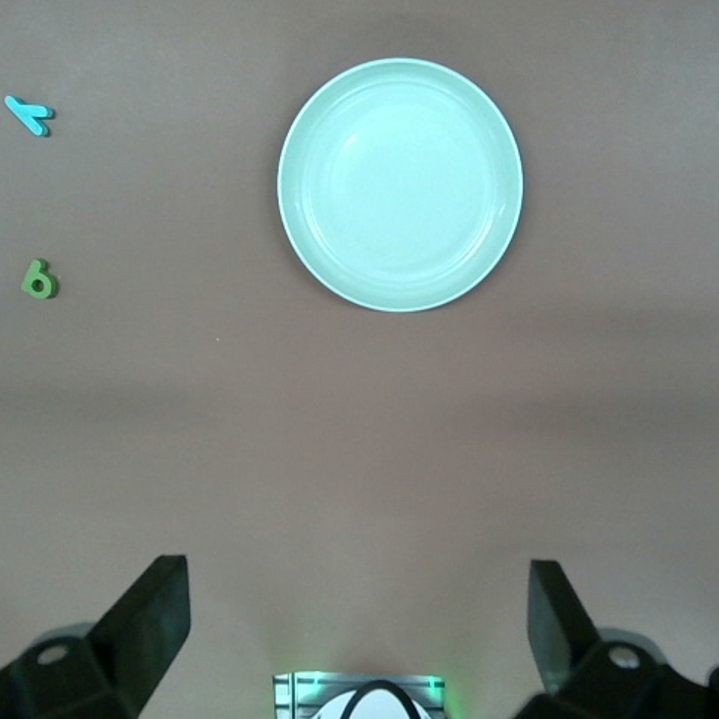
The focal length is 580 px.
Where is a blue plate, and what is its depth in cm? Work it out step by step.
Position in the image: (400, 165)
Edges: (399, 59), (399, 310)
Apparent size = 310 − 59 = 251 px
Actual size ≈ 19.8 cm
Depth = focal length × actual size / apparent size = 580 × 19.8 / 251 = 45.8 cm
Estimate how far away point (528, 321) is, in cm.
53.0
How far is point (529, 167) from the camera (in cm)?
48.8
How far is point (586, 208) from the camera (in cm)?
50.0
